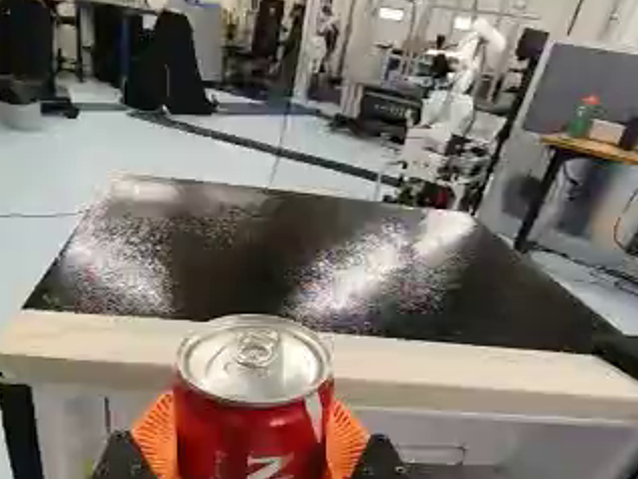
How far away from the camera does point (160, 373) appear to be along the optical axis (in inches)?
10.68

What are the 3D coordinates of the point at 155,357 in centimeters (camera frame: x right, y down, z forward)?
(-9.8, 7.1, 27.7)

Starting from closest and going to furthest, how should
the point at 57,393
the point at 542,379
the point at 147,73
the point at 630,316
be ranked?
the point at 57,393, the point at 542,379, the point at 630,316, the point at 147,73

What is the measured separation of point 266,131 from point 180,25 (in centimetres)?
143.0

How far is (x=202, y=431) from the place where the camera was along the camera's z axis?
0.502 ft

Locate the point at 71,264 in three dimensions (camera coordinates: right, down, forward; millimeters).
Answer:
(-199, 19, 372)

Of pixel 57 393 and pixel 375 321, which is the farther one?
pixel 375 321

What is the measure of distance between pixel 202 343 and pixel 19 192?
3.01 metres

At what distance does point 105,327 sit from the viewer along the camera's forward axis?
300 millimetres

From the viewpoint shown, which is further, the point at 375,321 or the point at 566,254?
the point at 566,254

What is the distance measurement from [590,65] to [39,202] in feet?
10.49

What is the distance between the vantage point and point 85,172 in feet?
10.53

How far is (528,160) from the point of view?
3.43 meters

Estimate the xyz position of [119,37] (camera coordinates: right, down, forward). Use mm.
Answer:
(-2606, -2589, 6616)

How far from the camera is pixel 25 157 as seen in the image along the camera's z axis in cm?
325.5

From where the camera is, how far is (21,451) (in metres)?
0.28

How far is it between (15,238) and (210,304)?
2202 millimetres

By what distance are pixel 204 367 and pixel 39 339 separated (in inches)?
6.74

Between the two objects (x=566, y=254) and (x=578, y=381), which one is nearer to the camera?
(x=578, y=381)

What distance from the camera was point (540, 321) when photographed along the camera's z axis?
427 mm

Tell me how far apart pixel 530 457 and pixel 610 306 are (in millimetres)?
2707

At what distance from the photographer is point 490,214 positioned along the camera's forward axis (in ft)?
11.79

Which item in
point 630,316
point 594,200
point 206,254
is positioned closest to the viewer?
point 206,254
